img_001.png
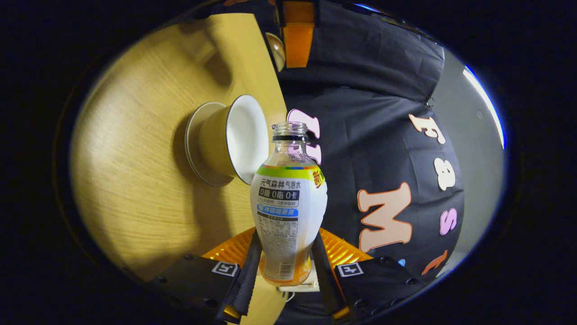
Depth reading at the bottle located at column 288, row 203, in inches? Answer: It's about 3.5 inches away.
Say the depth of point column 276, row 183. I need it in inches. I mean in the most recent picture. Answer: Its depth is about 3.6 inches.
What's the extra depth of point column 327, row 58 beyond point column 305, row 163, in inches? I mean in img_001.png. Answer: Looks like 21.4 inches.
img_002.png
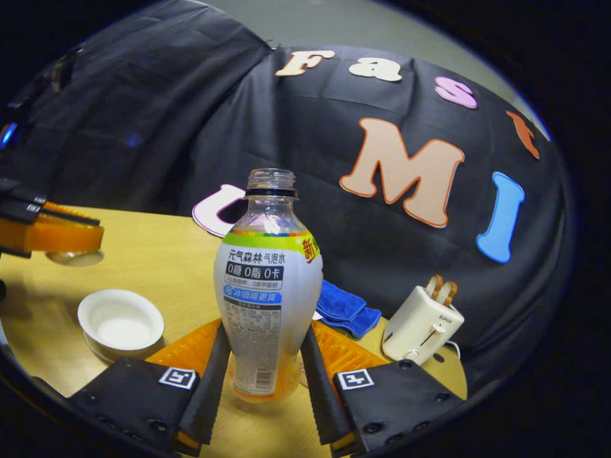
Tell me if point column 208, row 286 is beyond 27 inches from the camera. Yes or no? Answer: no
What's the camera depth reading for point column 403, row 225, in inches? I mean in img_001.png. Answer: 20.1 inches.
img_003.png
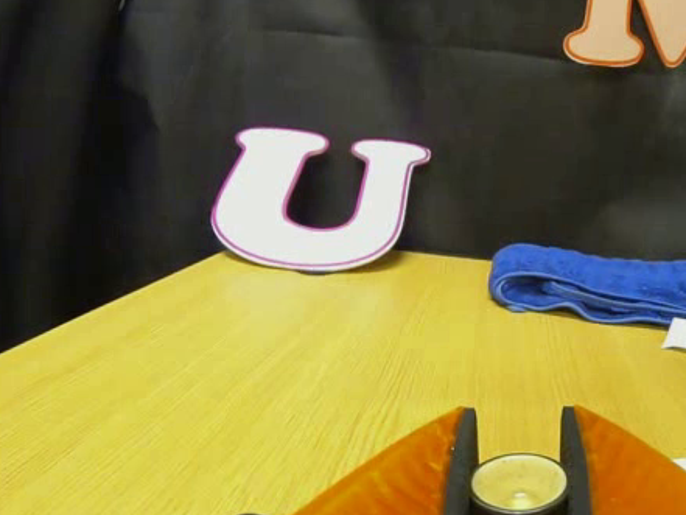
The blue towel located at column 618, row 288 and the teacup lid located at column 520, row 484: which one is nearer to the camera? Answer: The teacup lid sits closer.
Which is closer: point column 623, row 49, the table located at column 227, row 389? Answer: Should be the table located at column 227, row 389.
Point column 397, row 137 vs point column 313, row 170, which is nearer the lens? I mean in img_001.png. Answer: It's point column 313, row 170.
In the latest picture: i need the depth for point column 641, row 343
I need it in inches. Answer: Depth: 17.8 inches.
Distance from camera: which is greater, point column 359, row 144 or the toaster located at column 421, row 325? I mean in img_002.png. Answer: Point column 359, row 144 is further away.
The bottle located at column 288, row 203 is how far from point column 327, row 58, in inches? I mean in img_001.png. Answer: About 39.4 inches.
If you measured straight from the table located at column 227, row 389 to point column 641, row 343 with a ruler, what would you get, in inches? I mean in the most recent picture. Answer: About 16.1 inches, straight-line.
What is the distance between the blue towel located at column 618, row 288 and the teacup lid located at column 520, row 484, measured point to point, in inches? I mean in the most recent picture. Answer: Close to 20.8 inches.
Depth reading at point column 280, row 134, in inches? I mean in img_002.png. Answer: It's roughly 32.3 inches from the lens.
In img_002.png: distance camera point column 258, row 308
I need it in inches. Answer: It's roughly 3.5 inches from the lens.
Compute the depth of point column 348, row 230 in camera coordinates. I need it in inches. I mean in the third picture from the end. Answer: Estimated at 24.1 inches.
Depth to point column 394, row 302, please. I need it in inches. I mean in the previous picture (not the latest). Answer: The camera is 25.7 inches from point column 394, row 302.
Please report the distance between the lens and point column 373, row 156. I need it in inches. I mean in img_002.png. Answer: 27.1 inches or so.
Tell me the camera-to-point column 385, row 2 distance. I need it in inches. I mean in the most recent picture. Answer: About 30.0 inches.
